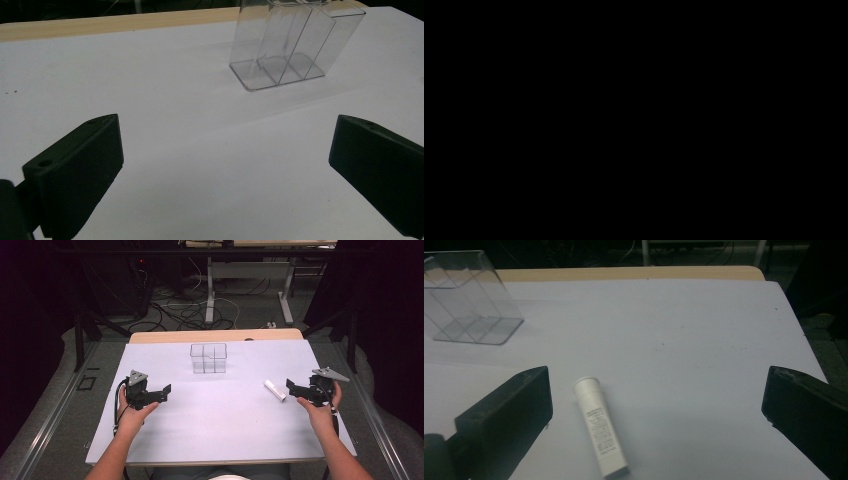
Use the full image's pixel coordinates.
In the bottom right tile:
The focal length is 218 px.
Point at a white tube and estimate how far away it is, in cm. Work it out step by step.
Location: (601, 435)
Edge pixels: (588, 431), (611, 424)
Apparent size = √((611 - 588)² + (431 - 424)²) = 24 px
Physical size ≈ 1.9 cm
Depth = focal length × physical size / apparent size = 218 × 1.9 / 24 = 17.3 cm
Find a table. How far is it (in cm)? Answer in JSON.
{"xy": [704, 330], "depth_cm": 26.9}
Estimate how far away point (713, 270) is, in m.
0.410
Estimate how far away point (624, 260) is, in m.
1.782
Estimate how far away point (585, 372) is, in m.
0.243
